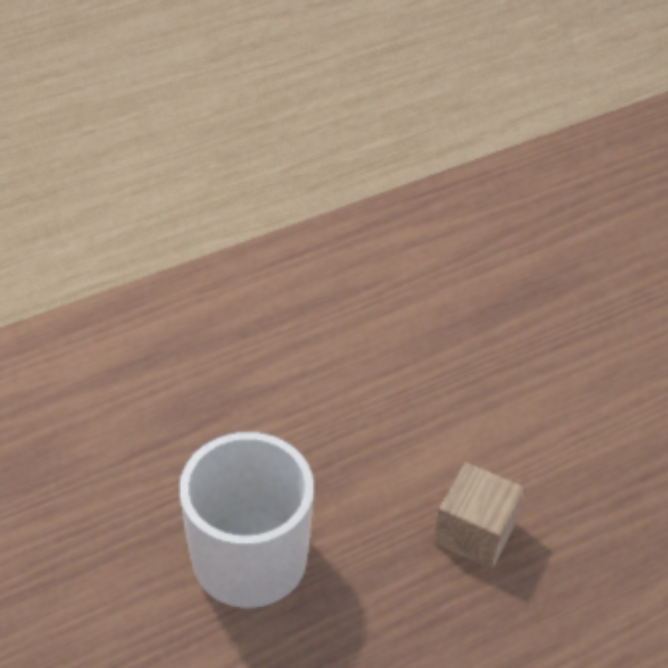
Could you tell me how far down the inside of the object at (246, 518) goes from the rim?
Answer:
approximately 73mm
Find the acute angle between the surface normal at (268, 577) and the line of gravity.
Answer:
approximately 88 deg
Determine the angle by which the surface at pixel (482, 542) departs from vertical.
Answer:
approximately 0 deg
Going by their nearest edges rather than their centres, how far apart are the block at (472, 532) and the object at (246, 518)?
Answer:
approximately 76mm
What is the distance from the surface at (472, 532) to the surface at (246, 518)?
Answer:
approximately 139mm
